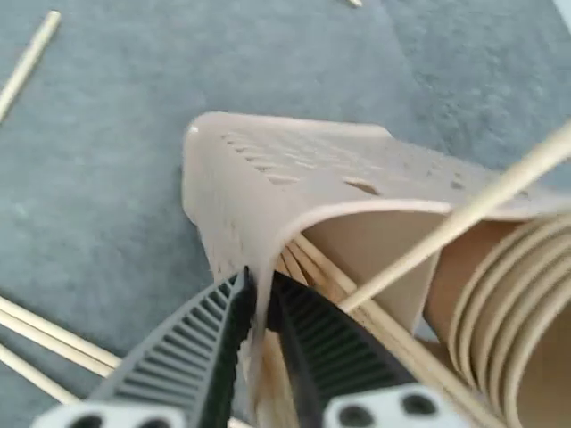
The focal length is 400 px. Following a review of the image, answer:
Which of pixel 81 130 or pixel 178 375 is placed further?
pixel 81 130

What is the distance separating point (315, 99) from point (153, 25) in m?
0.102

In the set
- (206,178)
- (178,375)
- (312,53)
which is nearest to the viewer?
(178,375)

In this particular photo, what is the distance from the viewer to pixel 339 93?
0.259 metres

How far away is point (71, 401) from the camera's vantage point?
0.198m

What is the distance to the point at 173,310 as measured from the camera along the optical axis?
21.7cm

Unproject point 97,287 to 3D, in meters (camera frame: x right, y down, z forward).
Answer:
(-0.091, 0.039, 0.206)

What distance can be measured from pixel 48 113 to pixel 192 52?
8.3 centimetres

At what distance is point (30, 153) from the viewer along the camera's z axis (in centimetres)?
20.0

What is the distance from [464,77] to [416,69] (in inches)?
1.66

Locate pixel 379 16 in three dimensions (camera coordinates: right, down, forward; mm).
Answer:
(69, -132, 274)

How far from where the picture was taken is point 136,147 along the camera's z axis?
216 mm

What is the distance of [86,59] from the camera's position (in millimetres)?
212

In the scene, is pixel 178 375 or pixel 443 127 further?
pixel 443 127

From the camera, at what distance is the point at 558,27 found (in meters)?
0.336

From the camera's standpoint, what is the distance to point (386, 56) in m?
0.273

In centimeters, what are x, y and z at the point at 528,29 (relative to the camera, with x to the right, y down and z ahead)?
(20.1, -14.6, 32.3)

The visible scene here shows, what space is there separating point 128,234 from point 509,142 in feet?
0.903

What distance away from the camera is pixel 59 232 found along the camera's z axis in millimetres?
202

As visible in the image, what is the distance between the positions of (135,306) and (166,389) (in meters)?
0.141

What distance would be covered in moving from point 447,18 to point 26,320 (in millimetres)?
325

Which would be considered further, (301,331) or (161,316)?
(161,316)

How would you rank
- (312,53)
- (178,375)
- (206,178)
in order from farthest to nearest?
(312,53) > (206,178) > (178,375)
